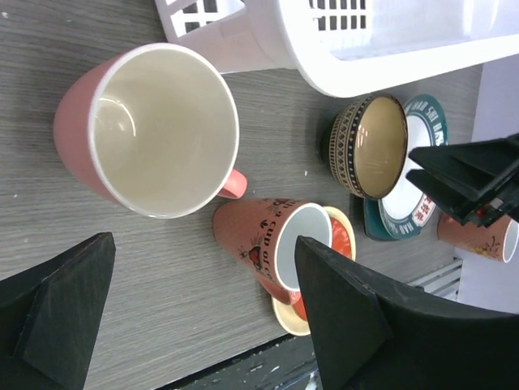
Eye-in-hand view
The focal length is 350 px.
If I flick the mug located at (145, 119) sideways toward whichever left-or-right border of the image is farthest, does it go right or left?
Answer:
right
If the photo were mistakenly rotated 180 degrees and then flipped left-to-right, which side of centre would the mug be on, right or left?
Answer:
left
